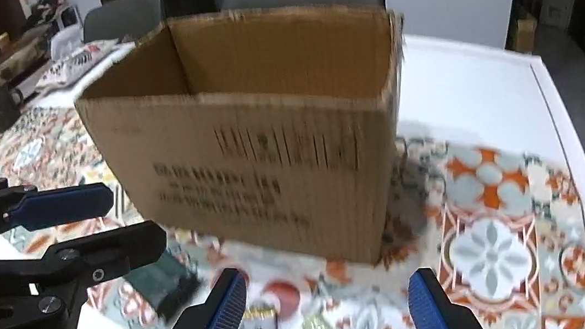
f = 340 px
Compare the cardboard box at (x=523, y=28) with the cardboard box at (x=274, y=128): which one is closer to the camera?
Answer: cardboard box at (x=274, y=128)
